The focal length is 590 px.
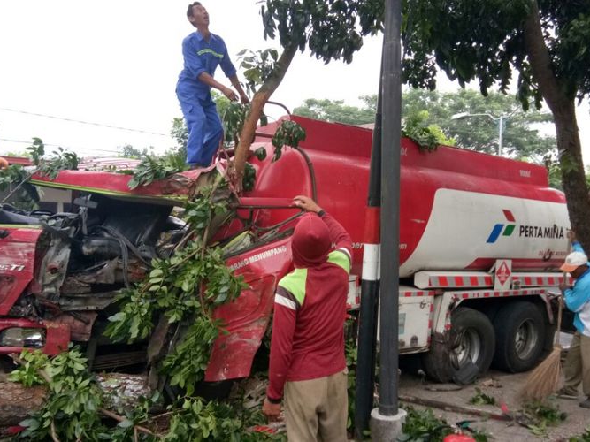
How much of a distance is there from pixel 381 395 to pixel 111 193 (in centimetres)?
254

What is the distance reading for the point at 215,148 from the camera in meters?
5.56

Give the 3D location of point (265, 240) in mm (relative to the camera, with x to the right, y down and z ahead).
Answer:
(-221, 144, 4484)

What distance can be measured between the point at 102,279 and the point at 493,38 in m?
4.48

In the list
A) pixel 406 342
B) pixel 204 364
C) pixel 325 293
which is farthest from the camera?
pixel 406 342

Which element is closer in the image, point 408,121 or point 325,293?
point 325,293

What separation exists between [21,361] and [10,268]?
27.1 inches

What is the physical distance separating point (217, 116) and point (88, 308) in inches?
86.2

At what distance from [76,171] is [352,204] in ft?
7.77

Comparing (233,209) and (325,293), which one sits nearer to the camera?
(325,293)

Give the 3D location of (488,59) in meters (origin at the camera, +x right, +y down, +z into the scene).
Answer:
(2.11, -1.76, 6.47)

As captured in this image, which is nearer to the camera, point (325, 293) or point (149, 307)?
point (325, 293)

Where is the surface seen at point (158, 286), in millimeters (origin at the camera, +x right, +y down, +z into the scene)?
(-951, 460, 4141)

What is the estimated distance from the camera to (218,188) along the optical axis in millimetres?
4517

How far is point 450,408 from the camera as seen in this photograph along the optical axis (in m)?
5.51

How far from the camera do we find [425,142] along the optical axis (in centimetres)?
635

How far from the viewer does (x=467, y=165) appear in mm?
6957

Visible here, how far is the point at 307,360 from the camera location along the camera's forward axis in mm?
3094

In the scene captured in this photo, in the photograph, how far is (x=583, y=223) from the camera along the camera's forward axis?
673 centimetres

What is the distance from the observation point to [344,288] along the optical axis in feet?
10.7

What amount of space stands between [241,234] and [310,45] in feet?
5.75

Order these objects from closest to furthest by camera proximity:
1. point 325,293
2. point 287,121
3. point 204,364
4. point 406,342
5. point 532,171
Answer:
1. point 325,293
2. point 204,364
3. point 287,121
4. point 406,342
5. point 532,171

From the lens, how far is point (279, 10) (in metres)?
4.92
